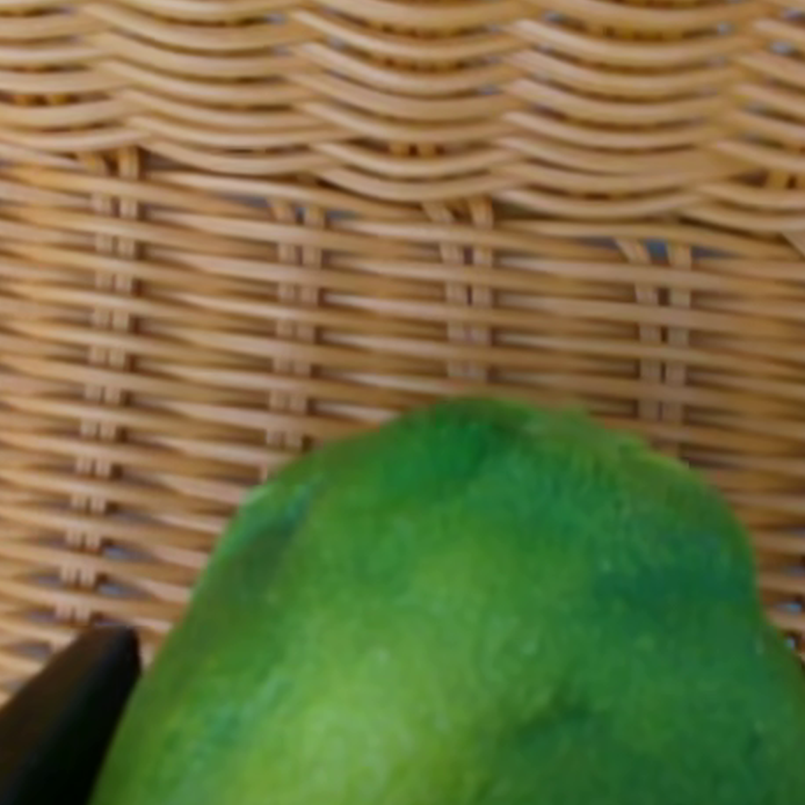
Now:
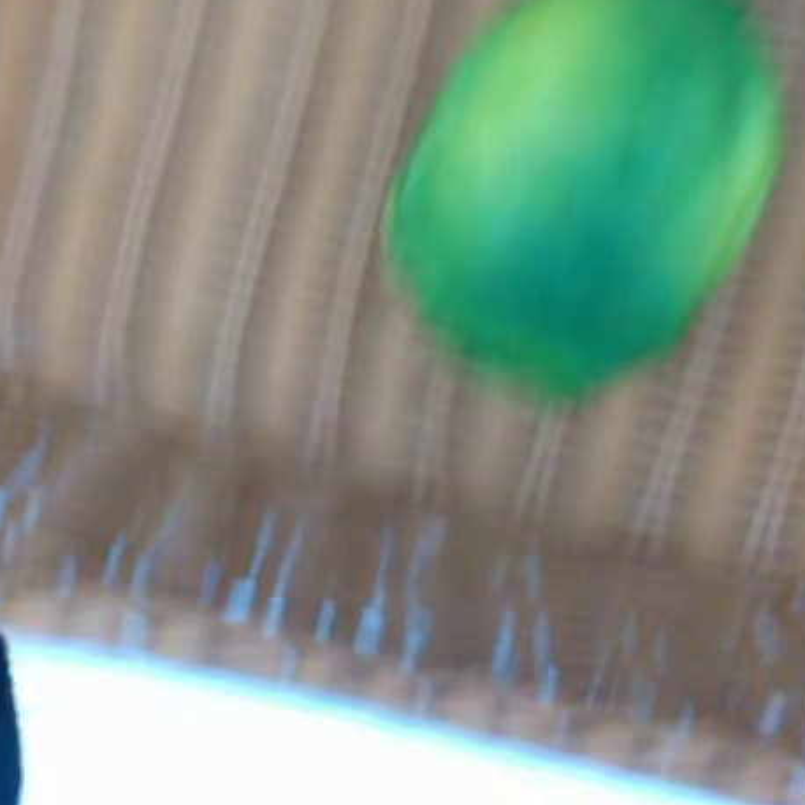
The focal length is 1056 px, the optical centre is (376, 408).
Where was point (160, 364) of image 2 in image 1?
out of view
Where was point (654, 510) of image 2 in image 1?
out of view
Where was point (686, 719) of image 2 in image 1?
out of view
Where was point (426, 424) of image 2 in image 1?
out of view
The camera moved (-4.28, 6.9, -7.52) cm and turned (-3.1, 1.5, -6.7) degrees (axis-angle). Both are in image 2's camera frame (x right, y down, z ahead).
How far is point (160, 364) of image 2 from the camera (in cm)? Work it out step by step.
Match in image 1: out of view, so can't triangulate
Depth by eye ≈ 23.5 cm
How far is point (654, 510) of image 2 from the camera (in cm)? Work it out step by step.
Match in image 1: out of view, so can't triangulate
Depth by eye ≈ 23.7 cm
